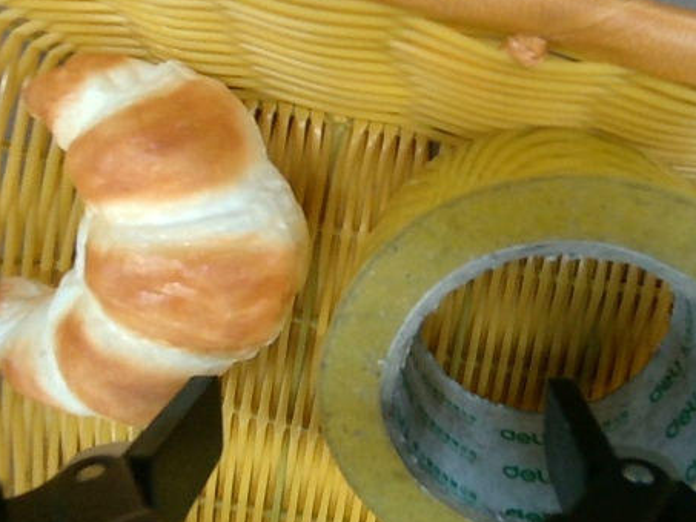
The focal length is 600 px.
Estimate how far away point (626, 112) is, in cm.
14.3
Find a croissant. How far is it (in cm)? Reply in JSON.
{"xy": [169, 234], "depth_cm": 13.6}
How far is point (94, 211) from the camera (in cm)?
14.0
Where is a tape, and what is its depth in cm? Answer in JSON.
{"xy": [586, 212], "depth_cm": 12.1}
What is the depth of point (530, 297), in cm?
19.0
